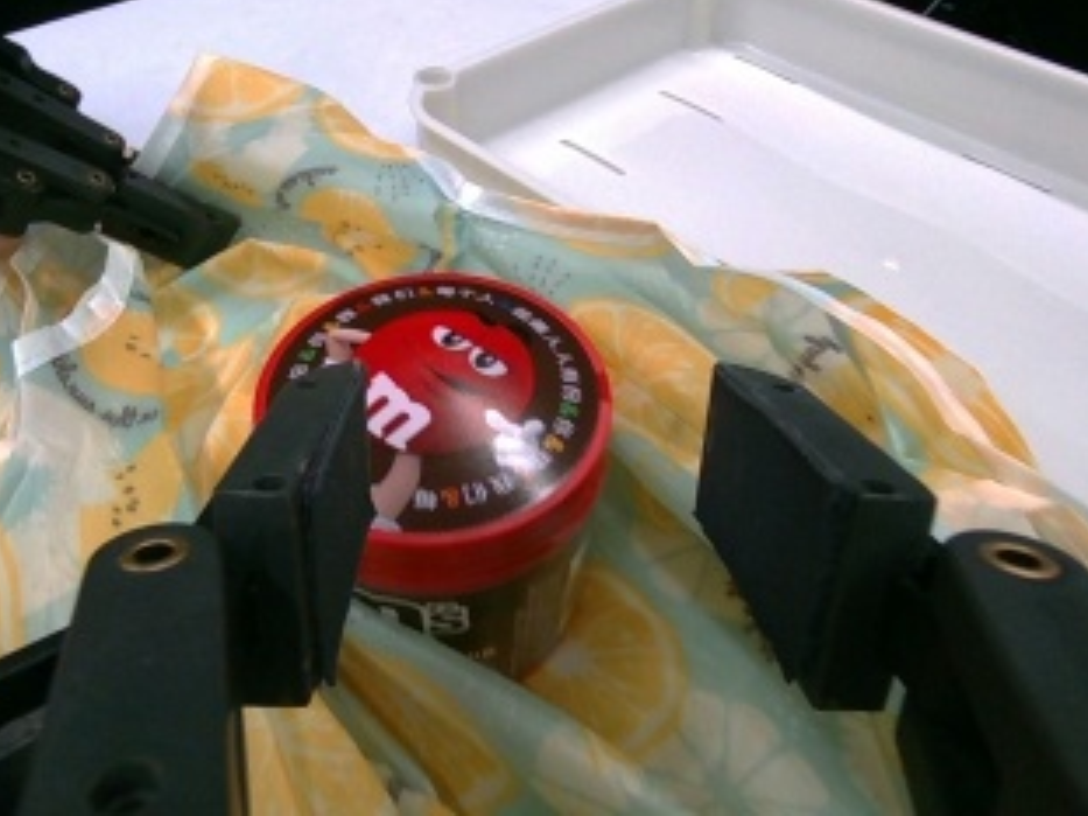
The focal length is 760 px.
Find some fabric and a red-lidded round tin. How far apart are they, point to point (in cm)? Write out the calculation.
Fabric: pixel (61, 429), depth ~ 15.3 cm
Red-lidded round tin: pixel (491, 393), depth ~ 13.6 cm
Difference across the image ~ 8.7 cm
Depth difference = 15.3 - 13.6 = 1.7 cm
Straight-line distance = sqrt(difference across the image**2 + depth difference**2) = sqrt(8.7**2 + 1.7**2) = 8.9 cm
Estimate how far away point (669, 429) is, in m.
0.166
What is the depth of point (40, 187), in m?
0.209
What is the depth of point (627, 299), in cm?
18.1
